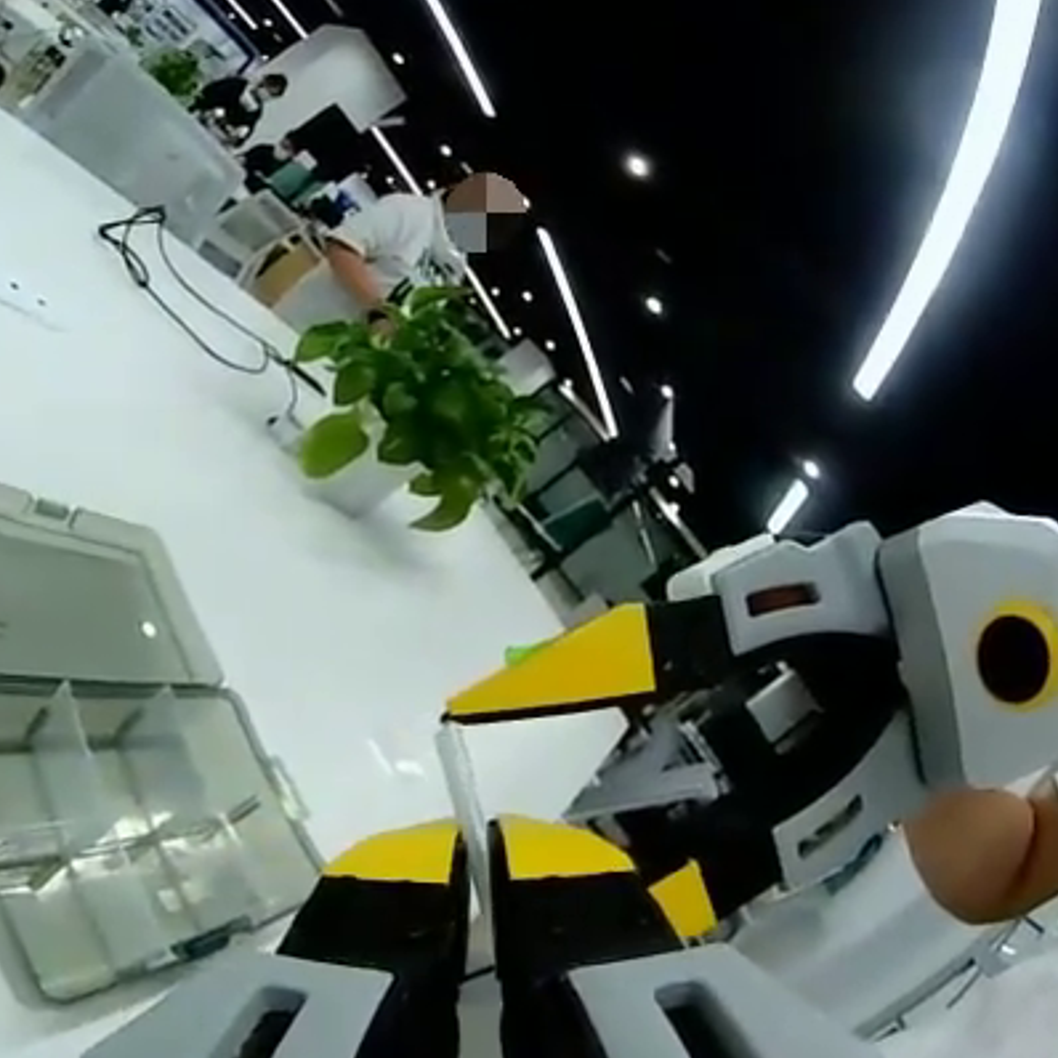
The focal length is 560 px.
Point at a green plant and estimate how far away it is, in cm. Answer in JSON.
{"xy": [418, 394], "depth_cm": 63.9}
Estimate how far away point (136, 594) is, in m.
0.273
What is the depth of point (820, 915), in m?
1.676
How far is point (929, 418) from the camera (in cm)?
241.7
